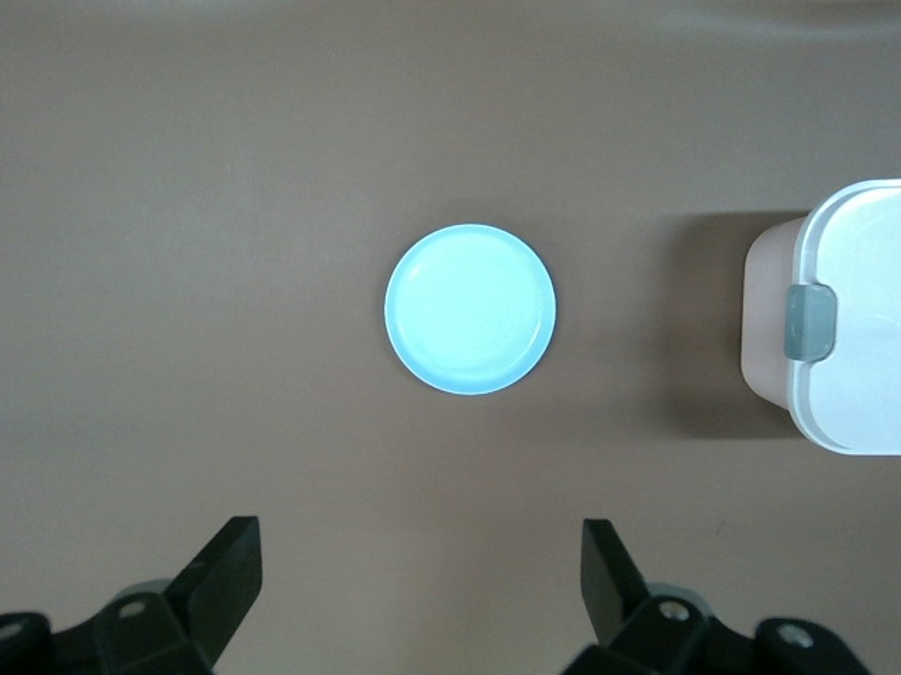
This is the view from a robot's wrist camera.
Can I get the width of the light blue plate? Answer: The true width of the light blue plate is 18.4 cm.
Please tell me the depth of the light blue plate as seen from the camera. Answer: The light blue plate is at a depth of 60.0 cm.
